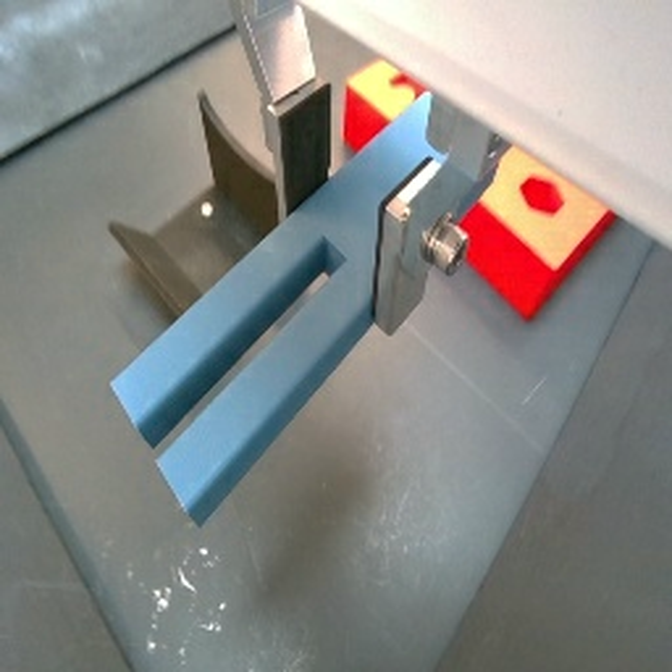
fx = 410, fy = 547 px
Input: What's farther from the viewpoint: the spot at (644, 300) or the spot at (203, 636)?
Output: The spot at (644, 300).
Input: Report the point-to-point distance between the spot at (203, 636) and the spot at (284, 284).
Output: About 18.3 cm.
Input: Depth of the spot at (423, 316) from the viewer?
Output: About 33.5 cm.
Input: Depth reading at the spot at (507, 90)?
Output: About 6.1 cm.
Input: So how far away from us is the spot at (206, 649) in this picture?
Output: About 23.1 cm.
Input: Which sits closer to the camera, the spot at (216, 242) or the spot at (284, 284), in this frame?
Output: The spot at (284, 284).
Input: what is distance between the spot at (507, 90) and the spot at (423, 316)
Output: About 27.9 cm.
